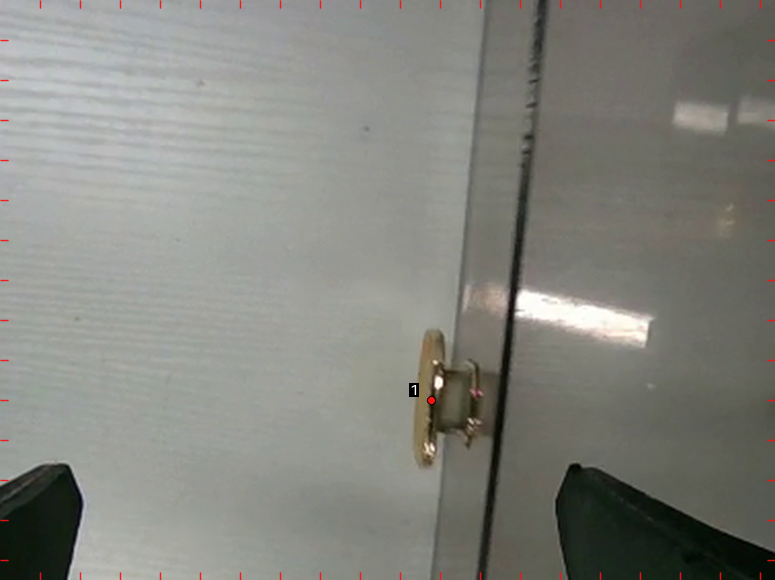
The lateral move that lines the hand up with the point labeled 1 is 3.8 centimetres to the right.
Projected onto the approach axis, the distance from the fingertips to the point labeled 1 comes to 8.5 centimetres.
